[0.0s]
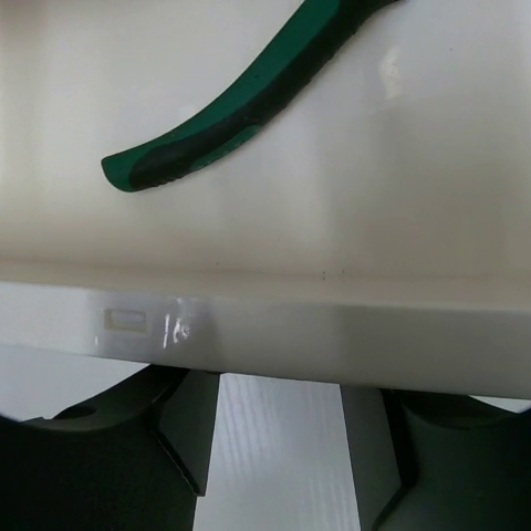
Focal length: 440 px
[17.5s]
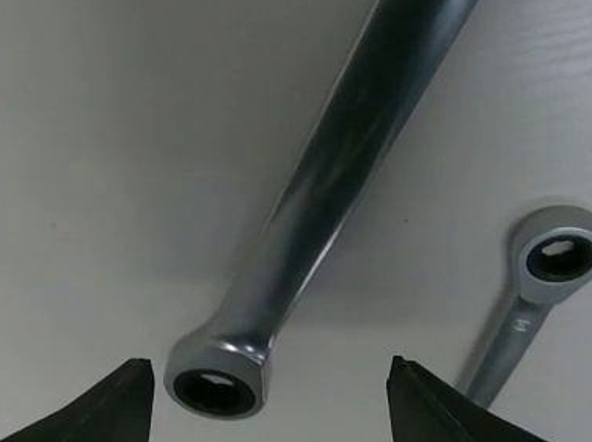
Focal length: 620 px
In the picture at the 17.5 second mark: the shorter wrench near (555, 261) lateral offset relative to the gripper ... right by 7.1 centimeters
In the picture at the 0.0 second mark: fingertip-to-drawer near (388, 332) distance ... 6.4 centimeters
